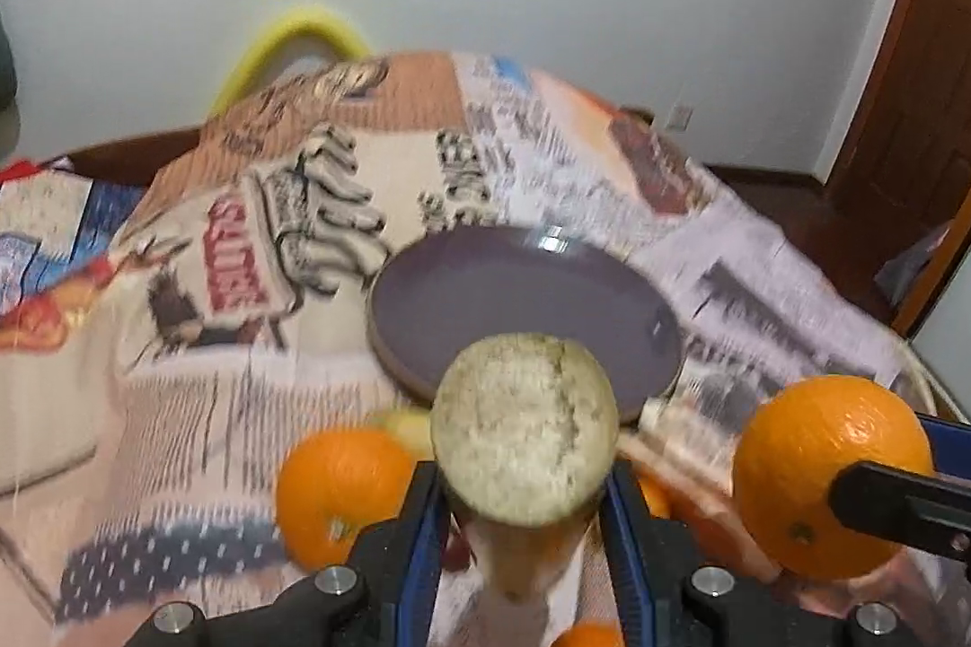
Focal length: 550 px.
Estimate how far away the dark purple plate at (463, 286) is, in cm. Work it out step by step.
Physical size ≈ 19.6 cm
Opposite edges: (369, 301), (680, 334)
Apparent size = sqrt((680 - 369)^2 + (334 - 301)^2) = 313 px
Distance = focal length * physical size / apparent size = 550 * 19.6 / 313 = 34.4 cm
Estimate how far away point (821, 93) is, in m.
1.95
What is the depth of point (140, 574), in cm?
17.4
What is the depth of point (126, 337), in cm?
27.4
